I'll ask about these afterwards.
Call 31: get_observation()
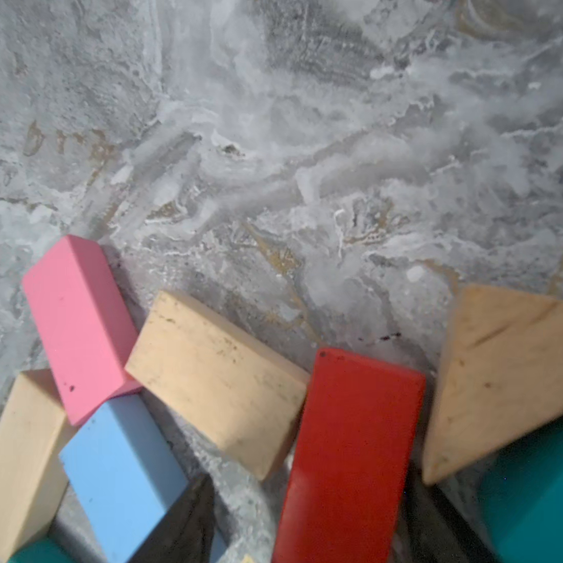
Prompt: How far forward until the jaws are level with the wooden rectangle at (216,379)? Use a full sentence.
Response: The forward distance from the fingertips along the approach axis to the wooden rectangle at (216,379) is 0.5 inches.

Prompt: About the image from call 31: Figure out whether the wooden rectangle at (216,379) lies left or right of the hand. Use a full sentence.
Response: Measured against the claw, the wooden rectangle at (216,379) lies left.

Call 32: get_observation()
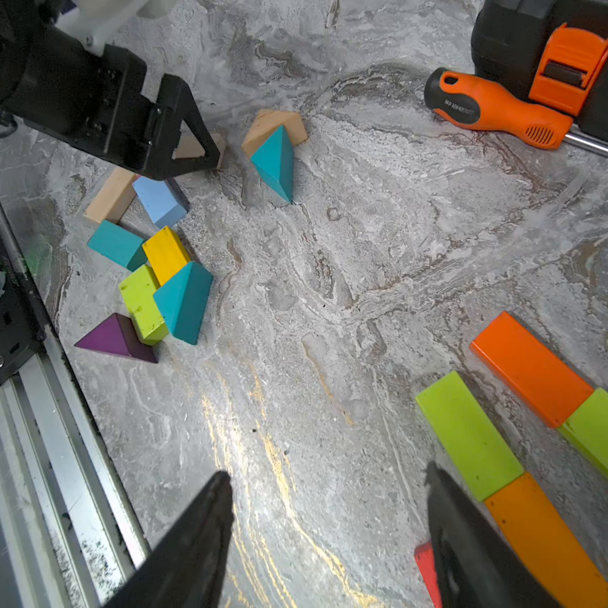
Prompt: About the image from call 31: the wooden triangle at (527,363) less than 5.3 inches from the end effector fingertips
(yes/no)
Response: yes

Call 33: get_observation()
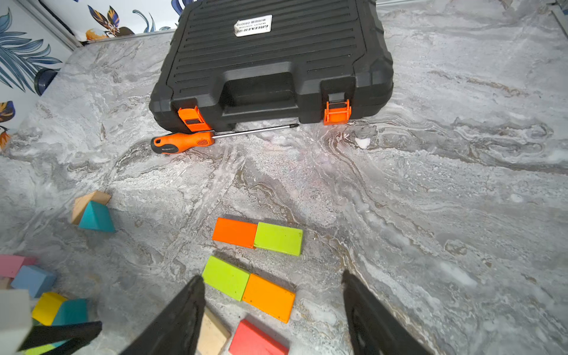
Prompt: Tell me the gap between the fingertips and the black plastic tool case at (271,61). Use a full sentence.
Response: The gap between the jaw tips and the black plastic tool case at (271,61) is about 11.3 inches.

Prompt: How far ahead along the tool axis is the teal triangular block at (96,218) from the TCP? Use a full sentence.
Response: Moving straight along its axis, the tool tip reaches the level of the teal triangular block at (96,218) after 7.3 inches.

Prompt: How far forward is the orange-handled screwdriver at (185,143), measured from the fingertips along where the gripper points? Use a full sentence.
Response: Ignoring sideways offset, the orange-handled screwdriver at (185,143) is ahead of the fingertips along the approach axis by 10.3 inches.

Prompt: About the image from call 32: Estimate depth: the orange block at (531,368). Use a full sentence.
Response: The orange block at (531,368) is at a depth of 7.7 inches.

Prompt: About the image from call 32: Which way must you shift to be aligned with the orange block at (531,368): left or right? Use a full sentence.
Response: Compared with the jaws, the orange block at (531,368) is off to the right.

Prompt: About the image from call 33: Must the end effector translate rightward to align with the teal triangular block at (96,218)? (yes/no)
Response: no

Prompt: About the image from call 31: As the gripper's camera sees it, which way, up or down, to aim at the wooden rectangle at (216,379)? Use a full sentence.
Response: Per the wrist feed, pointing the jaws at the wooden rectangle at (216,379) needs a move up.

